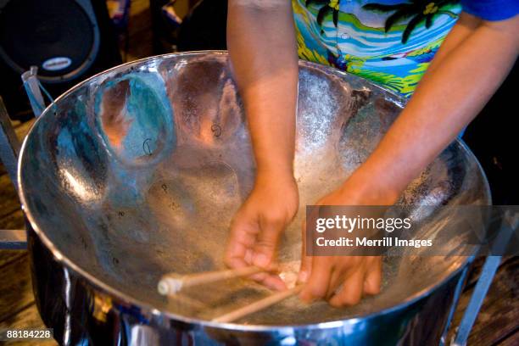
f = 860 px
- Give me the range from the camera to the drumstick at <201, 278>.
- 41.7 inches
